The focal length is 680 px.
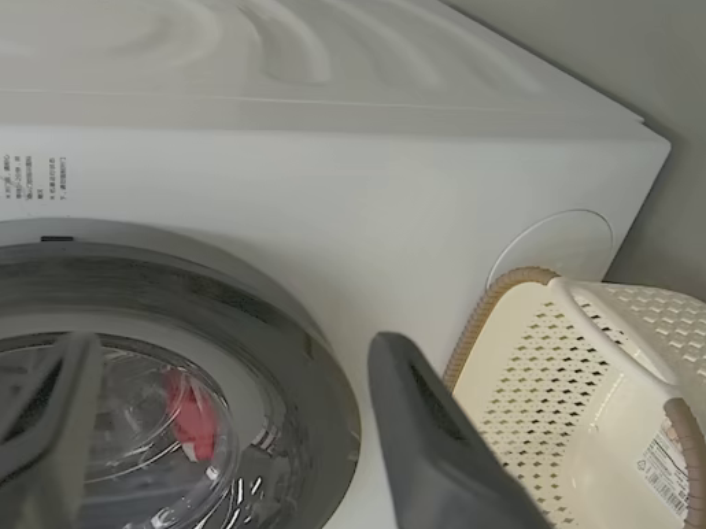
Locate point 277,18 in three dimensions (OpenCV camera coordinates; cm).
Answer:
(-7.8, -24.7, 68.1)

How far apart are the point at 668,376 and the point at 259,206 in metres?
0.267

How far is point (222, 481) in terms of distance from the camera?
62.8 cm

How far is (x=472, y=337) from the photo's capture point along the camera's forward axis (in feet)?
1.919

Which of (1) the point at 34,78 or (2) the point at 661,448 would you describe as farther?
(2) the point at 661,448

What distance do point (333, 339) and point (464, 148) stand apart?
17.7 centimetres

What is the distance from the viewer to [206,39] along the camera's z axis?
579 mm

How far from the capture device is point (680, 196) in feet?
1.908

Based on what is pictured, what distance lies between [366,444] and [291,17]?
432 mm

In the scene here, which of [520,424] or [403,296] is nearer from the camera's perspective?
[403,296]

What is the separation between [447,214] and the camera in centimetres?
51.8

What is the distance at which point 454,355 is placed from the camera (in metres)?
0.601

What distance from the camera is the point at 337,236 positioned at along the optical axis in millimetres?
494

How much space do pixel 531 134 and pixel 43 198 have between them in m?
0.340

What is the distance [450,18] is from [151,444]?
0.576 metres

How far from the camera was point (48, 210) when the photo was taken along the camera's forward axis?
1.327 ft

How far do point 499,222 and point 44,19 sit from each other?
41.5 cm

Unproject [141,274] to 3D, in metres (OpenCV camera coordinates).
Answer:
(-0.132, 0.006, 0.405)

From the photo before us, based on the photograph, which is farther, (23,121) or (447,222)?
(447,222)

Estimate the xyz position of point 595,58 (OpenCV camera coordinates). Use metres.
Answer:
(0.210, -0.184, 0.662)

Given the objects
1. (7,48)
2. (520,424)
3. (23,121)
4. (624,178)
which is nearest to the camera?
(23,121)

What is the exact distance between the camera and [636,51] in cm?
62.3

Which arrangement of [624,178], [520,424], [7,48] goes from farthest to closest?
[520,424], [624,178], [7,48]
